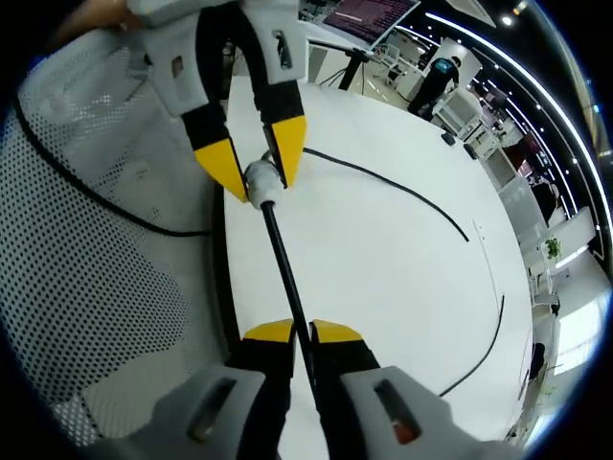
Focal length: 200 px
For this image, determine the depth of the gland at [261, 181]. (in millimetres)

109

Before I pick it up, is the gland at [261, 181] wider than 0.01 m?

yes

